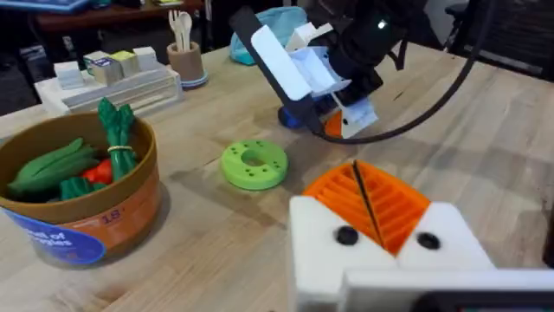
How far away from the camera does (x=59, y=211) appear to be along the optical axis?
0.795 feet

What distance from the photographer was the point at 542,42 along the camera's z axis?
136.5 cm

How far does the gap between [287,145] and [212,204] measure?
6.24 inches

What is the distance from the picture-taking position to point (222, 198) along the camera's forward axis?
38.7 cm

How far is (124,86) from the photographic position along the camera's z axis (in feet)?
1.633

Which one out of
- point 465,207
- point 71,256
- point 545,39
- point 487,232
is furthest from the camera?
point 545,39

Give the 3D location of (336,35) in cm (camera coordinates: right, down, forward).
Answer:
(7.5, -15.0, 38.2)

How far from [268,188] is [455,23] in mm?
1709

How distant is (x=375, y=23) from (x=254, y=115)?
0.844 ft

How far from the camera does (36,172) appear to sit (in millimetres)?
289

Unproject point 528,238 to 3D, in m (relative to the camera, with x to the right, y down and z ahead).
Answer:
(0.295, 0.092, 0.365)

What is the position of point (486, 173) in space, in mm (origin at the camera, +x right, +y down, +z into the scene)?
(305, 21, 453)

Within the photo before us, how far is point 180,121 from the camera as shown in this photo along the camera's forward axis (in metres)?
0.511

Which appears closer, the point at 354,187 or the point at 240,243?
the point at 354,187

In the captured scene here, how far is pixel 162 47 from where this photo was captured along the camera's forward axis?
2561mm

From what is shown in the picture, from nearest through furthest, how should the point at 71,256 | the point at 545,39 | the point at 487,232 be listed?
the point at 71,256
the point at 487,232
the point at 545,39

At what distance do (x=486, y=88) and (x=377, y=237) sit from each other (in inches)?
28.16

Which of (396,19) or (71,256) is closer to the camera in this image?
(71,256)

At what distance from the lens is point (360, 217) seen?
0.129m

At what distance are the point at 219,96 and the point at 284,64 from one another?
0.308m

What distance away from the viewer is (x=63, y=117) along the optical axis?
1.079 ft

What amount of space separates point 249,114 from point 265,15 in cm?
28.1

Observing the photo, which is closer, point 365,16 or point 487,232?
point 365,16
